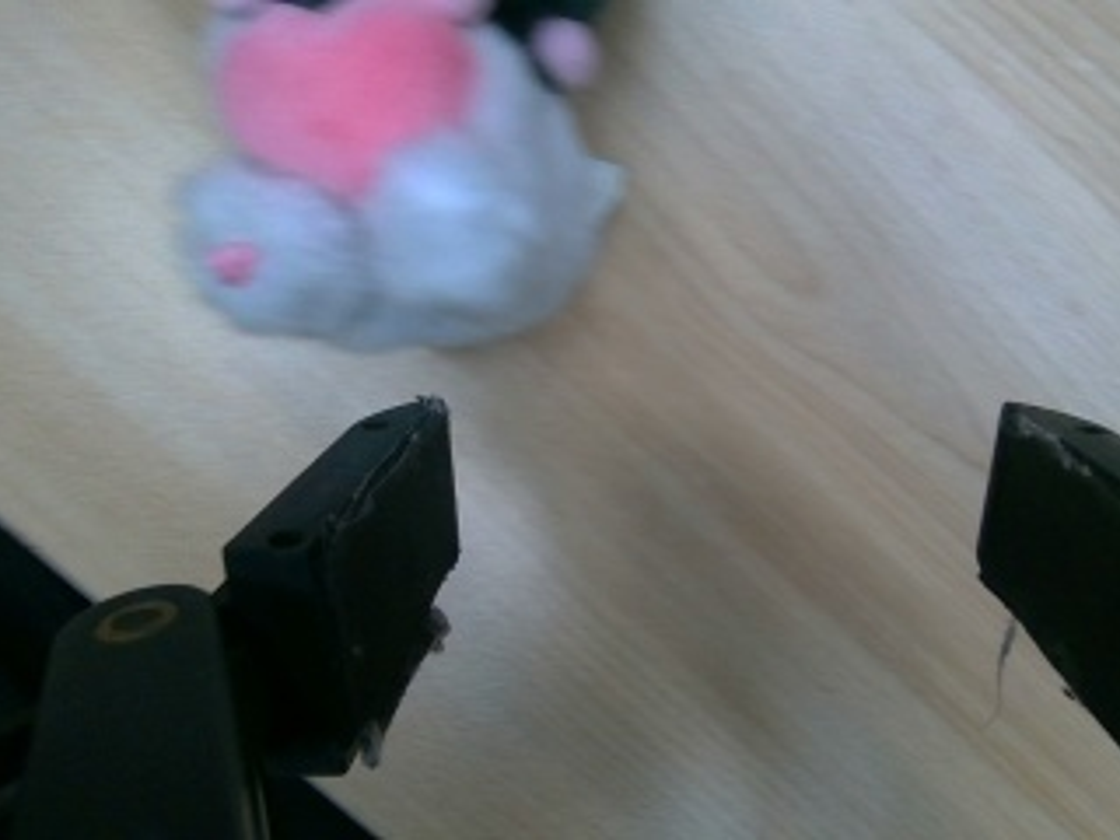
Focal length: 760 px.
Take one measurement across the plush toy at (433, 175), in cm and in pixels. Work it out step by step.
Real size: about 6.5 cm
Endpoints: (197, 175), (617, 175)
Size in the image = 617 - 197 = 420 px
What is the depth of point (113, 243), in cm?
13.8
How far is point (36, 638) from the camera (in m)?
0.146
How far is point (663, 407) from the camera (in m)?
0.142
